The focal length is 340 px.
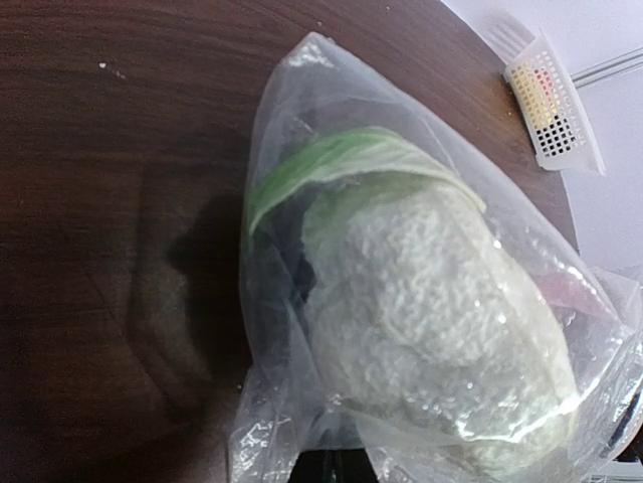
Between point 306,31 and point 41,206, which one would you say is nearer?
point 41,206

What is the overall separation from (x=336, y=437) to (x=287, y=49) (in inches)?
7.29

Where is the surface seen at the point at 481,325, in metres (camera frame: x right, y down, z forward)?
(0.038, 0.019, 0.078)

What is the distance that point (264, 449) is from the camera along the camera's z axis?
0.11m

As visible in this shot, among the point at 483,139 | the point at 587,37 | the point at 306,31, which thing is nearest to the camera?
the point at 306,31

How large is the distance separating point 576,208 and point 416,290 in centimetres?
82.5

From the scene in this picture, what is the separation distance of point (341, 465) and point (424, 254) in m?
0.05

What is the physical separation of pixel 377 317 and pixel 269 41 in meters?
0.16

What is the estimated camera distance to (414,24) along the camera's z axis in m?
0.29

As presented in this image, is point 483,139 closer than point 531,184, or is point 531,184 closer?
point 483,139

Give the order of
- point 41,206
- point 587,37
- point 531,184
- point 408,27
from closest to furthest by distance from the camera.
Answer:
point 41,206, point 408,27, point 531,184, point 587,37

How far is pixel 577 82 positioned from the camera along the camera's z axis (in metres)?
0.61

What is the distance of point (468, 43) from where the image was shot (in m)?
0.40

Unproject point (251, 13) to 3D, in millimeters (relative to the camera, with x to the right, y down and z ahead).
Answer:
(-44, -134, 155)

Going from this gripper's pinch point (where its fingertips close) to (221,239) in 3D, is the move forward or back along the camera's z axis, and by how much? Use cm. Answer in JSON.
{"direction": "forward", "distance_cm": 3.1}

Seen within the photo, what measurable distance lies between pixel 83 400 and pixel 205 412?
4.3 centimetres

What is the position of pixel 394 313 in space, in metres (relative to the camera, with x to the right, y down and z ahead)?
(0.015, 0.015, 0.079)

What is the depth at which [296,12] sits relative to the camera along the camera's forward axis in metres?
0.18

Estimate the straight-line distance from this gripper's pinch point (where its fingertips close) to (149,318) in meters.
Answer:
0.07

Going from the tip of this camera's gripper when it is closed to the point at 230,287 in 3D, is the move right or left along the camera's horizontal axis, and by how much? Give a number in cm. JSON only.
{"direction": "left", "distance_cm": 3.8}

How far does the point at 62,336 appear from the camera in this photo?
0.08 m

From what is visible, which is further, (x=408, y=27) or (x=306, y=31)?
(x=408, y=27)

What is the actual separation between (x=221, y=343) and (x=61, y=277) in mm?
61

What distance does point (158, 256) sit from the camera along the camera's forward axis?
0.353ft

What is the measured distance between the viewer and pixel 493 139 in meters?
0.35

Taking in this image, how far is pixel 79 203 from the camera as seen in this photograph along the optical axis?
0.301ft

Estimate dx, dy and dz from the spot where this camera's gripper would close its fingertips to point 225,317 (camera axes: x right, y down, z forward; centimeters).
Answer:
(-4.0, -2.9, 2.6)
